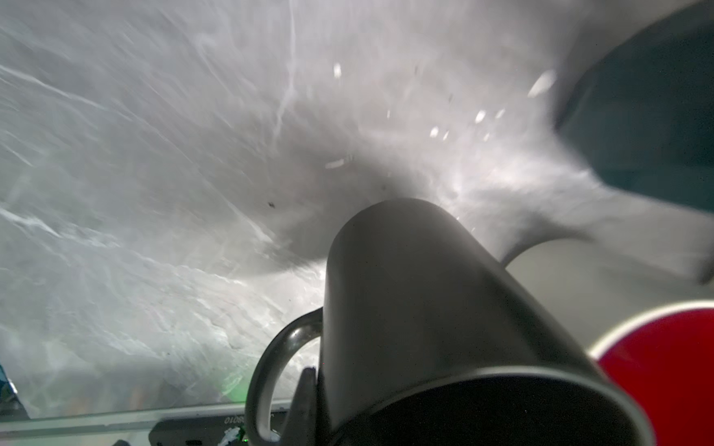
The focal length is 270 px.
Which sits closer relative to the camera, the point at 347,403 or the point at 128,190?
the point at 347,403

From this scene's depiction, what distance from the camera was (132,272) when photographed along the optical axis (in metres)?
0.200

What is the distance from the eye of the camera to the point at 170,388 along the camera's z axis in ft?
0.739

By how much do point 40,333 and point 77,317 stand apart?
46 millimetres

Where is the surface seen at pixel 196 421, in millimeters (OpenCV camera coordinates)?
(-144, 166, 227)

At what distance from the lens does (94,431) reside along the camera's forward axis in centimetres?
23.6

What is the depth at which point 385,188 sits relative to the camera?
18.4 cm

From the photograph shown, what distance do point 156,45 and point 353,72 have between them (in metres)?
0.128

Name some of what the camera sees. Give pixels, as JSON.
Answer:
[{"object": "black mug", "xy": [420, 298]}]

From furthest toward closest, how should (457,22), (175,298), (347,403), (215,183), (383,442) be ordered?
(175,298) > (215,183) > (457,22) > (383,442) > (347,403)

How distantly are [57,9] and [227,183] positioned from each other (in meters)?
0.148

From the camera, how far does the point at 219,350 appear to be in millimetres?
215

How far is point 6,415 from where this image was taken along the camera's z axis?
0.801 ft

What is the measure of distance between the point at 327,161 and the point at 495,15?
12.0 centimetres

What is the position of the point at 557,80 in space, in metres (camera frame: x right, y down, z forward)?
(0.114, -0.076, 0.171)

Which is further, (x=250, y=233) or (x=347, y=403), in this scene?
(x=250, y=233)

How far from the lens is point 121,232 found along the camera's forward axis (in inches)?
7.59

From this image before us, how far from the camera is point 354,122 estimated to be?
0.574 ft
